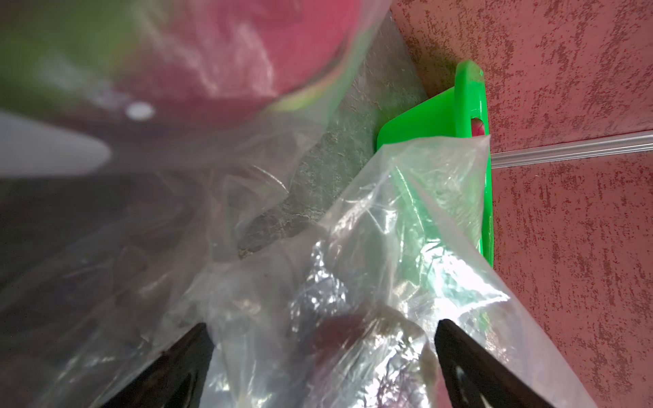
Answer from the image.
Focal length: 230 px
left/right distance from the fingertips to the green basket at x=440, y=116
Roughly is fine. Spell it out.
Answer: right by ten centimetres
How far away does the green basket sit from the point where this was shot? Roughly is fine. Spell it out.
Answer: twenty centimetres
